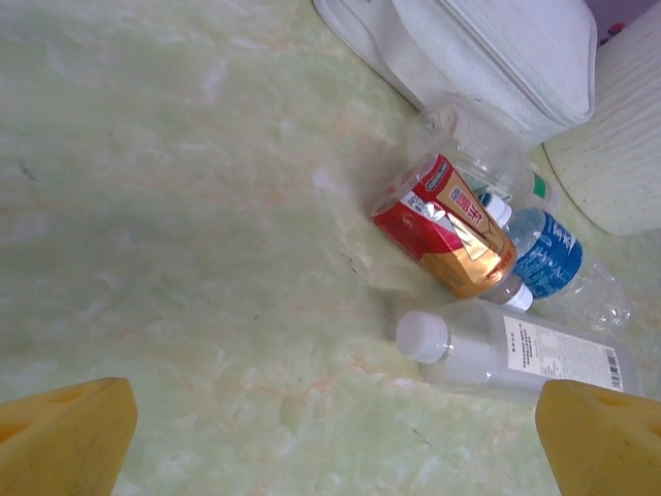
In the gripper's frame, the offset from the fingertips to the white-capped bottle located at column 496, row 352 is 9.6 cm to the right, 10.0 cm down and 11.3 cm forward.
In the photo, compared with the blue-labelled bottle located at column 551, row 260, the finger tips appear lower.
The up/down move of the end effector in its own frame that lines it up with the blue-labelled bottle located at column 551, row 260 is 8.6 cm down.
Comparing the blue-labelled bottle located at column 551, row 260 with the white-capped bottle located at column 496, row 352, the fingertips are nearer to the white-capped bottle.
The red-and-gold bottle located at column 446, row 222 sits 26.3 cm from the camera.
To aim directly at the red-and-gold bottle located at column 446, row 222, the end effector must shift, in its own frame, down.
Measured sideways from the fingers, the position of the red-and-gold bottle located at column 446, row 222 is 7.1 cm to the right.
